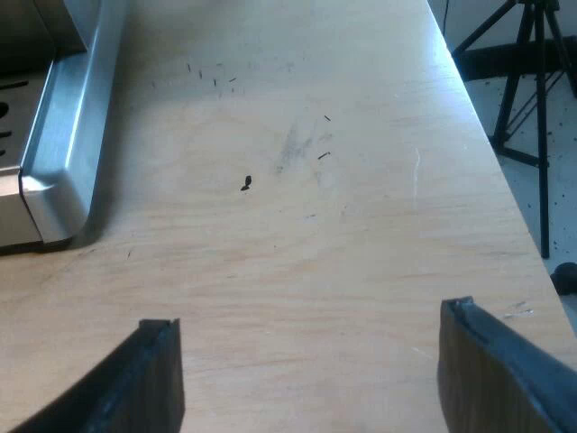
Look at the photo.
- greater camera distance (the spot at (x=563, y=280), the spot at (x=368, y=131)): The spot at (x=563, y=280).
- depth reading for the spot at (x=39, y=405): 28.6 cm.
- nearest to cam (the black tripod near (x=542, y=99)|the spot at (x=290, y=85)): The spot at (x=290, y=85).
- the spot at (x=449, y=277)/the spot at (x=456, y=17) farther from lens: The spot at (x=456, y=17).
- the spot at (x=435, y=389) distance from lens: 27.1 cm.
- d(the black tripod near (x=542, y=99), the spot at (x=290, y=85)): 89.6 cm.
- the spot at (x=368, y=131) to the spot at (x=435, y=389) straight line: 18.4 cm.
